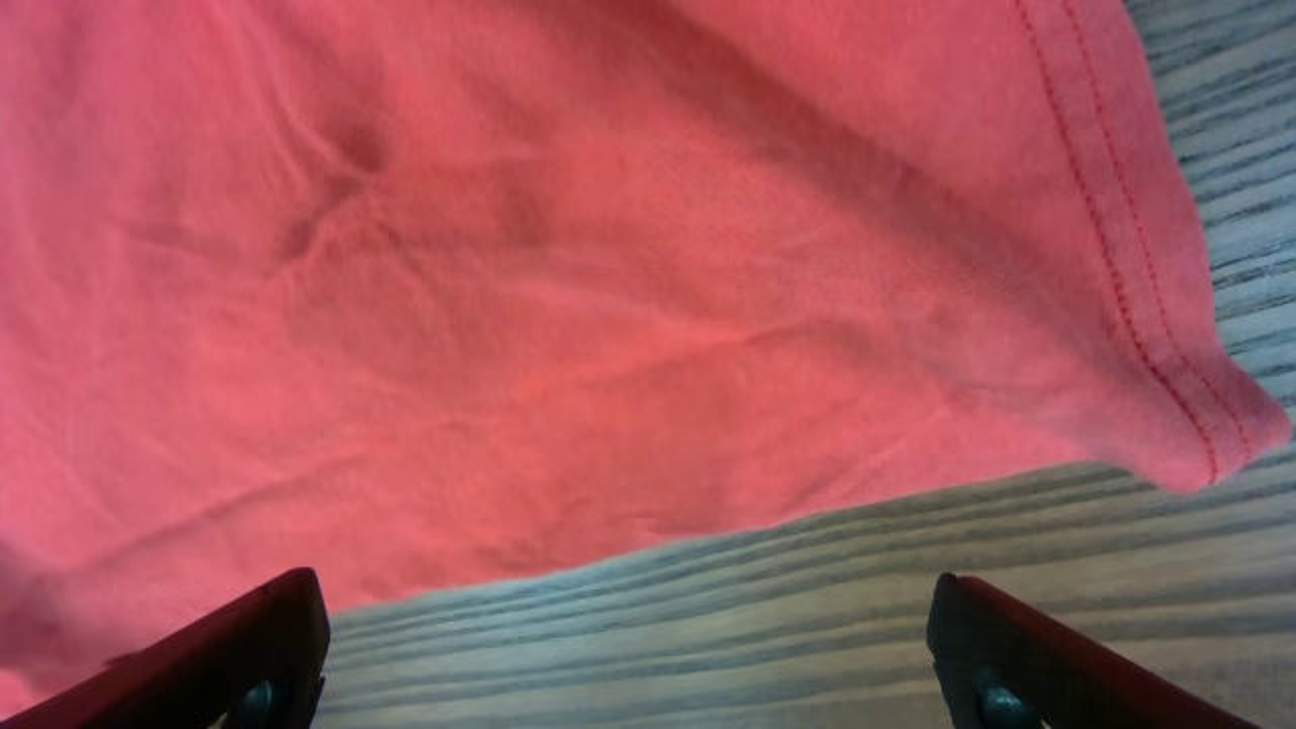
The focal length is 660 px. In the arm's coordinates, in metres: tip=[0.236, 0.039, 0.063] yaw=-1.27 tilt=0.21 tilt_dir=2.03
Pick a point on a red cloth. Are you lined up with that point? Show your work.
Red cloth: at (511, 290)
Spot straight below the gripper: (705, 371)
Offset right in the picture ~ -0.049 m
Offset up in the picture ~ 0.017 m
Picture right, in the arm's axes = (cos(yaw), sin(yaw)) = (cos(-1.27), sin(-1.27)) = (0.296, -0.955)
Picture up, in the arm's axes = (-sin(yaw), cos(yaw)) = (0.955, 0.296)
Move = offset right * picture right + offset up * picture up = -0.049 * (0.296, -0.955) + 0.017 * (0.955, 0.296) = (0.002, 0.052) m
New position = tip + move = (0.236, 0.039) + (0.002, 0.052) = (0.238, 0.091) m
Distance to move = sqrt(0.002**2 + 0.052**2) = 0.052 m
Lined up (within 0.02 m)? 0.052 >= 0.02, so no
